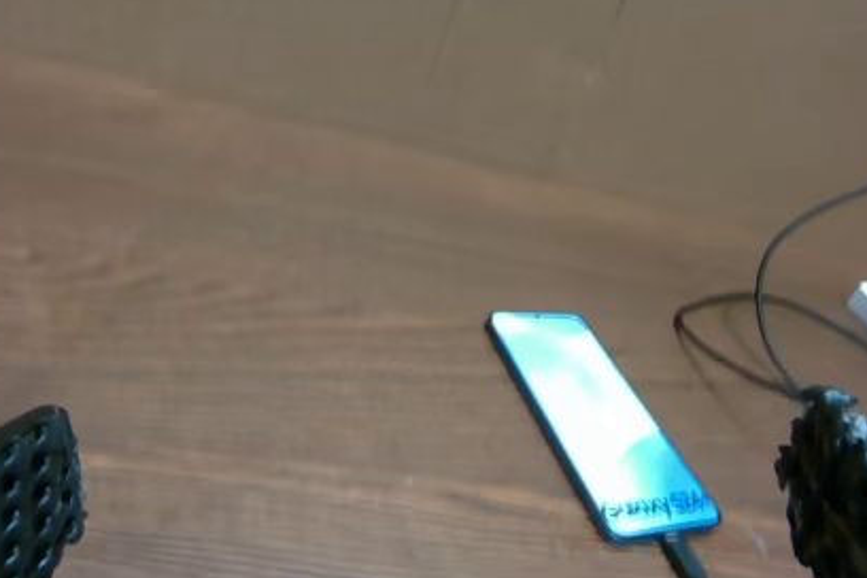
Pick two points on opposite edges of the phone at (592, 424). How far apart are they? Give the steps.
True size ~ 15.4 cm
Edges: (512, 313), (669, 532)
Apparent size = sqrt((669 - 512)**2 + (532 - 313)**2) = 269 px
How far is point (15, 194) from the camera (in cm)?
40.3
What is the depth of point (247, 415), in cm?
32.3
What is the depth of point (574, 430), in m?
0.375
